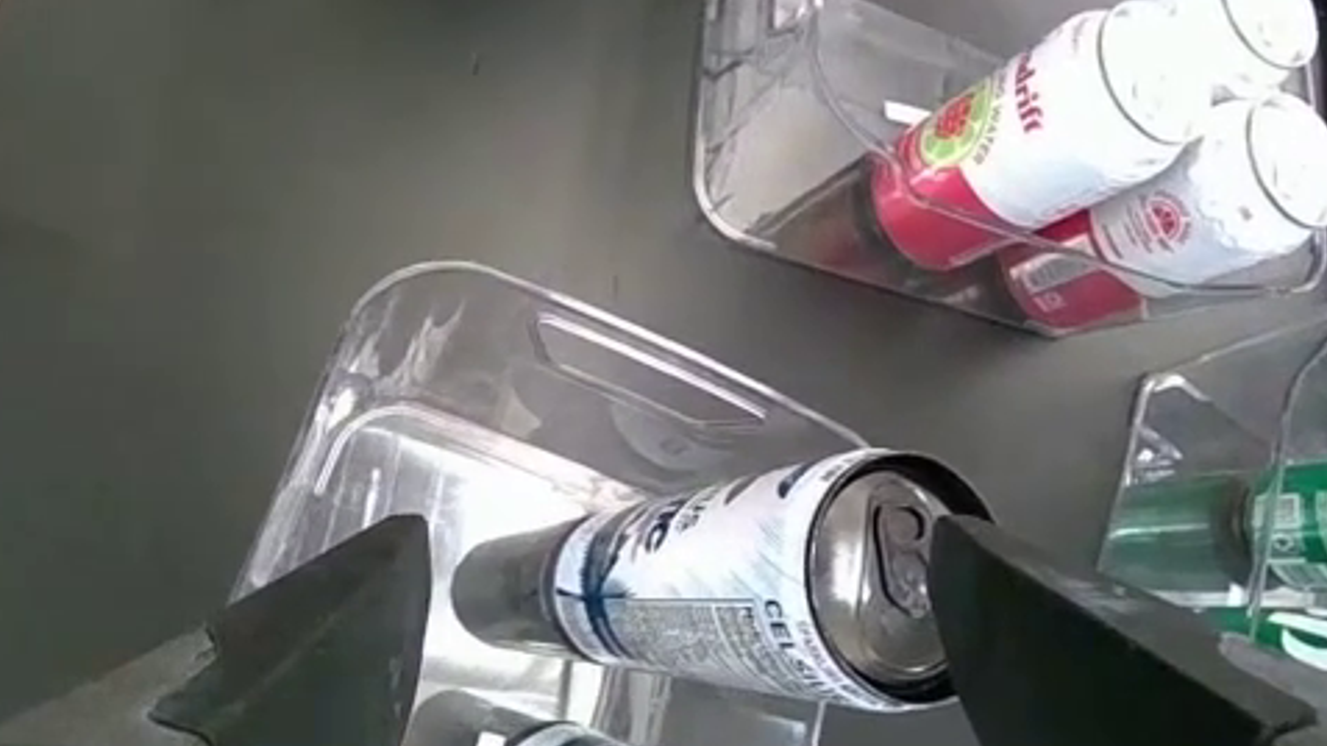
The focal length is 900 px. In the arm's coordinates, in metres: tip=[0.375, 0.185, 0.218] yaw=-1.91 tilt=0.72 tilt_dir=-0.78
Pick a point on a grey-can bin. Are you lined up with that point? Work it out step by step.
Grey-can bin: pixel (499, 427)
Going straight down, the gripper lands at: (395, 621)
Gap right in the image ≈ 0.032 m
Gap up in the image ≈ 0.070 m
Image right, in the arm's axes = (cos(yaw), sin(yaw)) = (cos(-1.91), sin(-1.91)) = (-0.333, -0.943)
Image up, in the arm's axes = (-sin(yaw), cos(yaw)) = (0.943, -0.333)
Move = gap right · image right + gap up · image up = 0.032 · (-0.333, -0.943) + 0.070 · (0.943, -0.333) = (0.055, -0.053) m
Goal = tip + move = (0.375, 0.185) + (0.055, -0.053) = (0.430, 0.132) m
Length of the move = √(0.055² + (-0.053)²) = 0.076 m
Lined up (within 0.02 m)? 0.076 ≥ 0.02, so no
